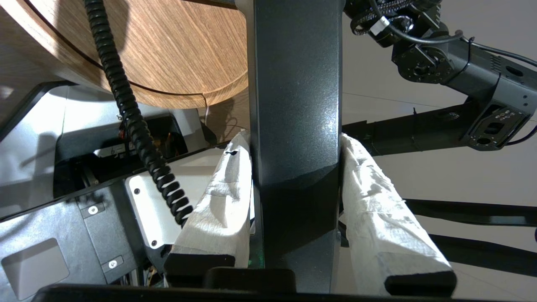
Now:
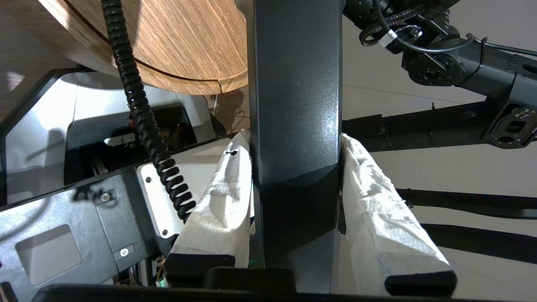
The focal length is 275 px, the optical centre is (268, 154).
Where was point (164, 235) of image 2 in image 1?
[153, 245]
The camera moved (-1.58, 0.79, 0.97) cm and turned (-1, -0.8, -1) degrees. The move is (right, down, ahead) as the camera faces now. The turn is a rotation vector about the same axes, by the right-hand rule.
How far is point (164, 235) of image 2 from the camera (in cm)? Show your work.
In image 1: (153, 245)
Lens distortion: small
Corrected for the turn = (153, 245) rotated by (1, 0.8, 1) degrees = (157, 237)
Parallax in x = 157 - 164 = -7 px, too small to triangulate
Depth by eye ~ 43.4 cm
